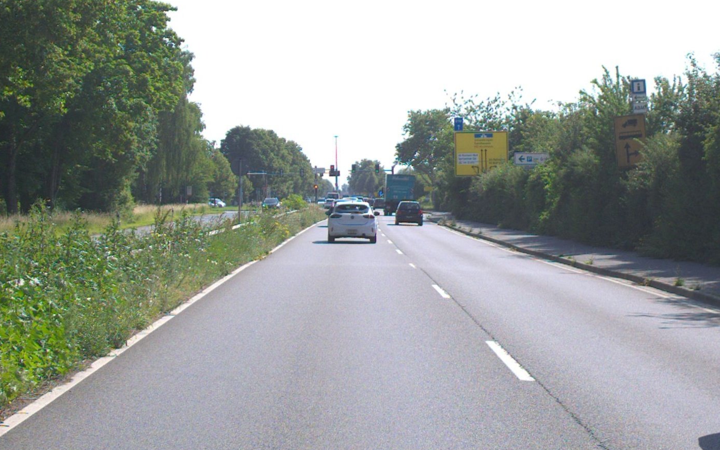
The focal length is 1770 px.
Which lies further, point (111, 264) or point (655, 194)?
point (655, 194)

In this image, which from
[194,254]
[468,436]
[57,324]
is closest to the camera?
[468,436]

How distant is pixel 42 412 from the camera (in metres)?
12.3

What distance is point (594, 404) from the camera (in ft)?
43.0

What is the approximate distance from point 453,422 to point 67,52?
151ft

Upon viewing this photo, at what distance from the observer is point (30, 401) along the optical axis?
12.8 metres

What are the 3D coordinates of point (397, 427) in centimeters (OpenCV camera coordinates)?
(25, 133, 1168)

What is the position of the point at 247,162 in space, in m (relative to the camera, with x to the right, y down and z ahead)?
(-3.46, -1.89, 54.23)

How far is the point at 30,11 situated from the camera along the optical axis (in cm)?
5472

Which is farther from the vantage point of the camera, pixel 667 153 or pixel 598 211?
pixel 598 211

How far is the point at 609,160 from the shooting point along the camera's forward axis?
57.7 metres

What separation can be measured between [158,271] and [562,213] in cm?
4889

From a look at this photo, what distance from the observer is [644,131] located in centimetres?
5140

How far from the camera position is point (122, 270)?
19073mm

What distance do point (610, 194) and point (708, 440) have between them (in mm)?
45552

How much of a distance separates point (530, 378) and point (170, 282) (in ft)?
29.8

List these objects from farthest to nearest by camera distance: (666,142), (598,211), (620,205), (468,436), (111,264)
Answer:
1. (598,211)
2. (620,205)
3. (666,142)
4. (111,264)
5. (468,436)

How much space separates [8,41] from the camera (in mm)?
57814

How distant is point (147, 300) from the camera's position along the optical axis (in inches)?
795

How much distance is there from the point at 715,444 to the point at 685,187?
3465cm

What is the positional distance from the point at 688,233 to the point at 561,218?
2784 cm

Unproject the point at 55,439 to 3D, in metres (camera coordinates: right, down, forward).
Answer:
(-1.90, 1.33, 11.05)

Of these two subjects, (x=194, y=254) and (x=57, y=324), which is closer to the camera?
(x=57, y=324)
